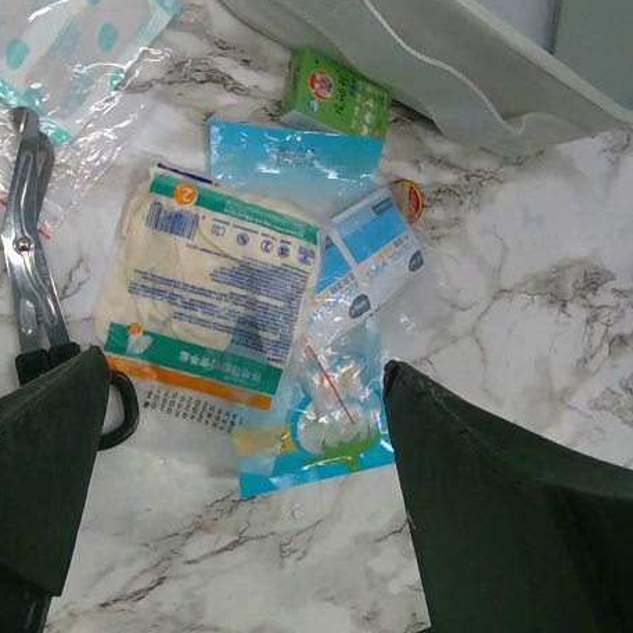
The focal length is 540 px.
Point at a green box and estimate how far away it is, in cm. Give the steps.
Position in the image: (331, 99)
Opposite edges: (332, 131), (346, 66)
Span in pixels = sqrt((346 - 332)**2 + (131 - 66)**2) = 66 px
Real span ~ 3.6 cm
Distance from the camera = focal length * real span / span in pixels = 540 * 3.6 / 66 = 29.5 cm
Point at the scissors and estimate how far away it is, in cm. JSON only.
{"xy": [35, 299], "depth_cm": 22.1}
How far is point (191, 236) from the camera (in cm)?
23.9
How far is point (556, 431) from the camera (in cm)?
37.5
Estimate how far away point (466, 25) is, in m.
0.233
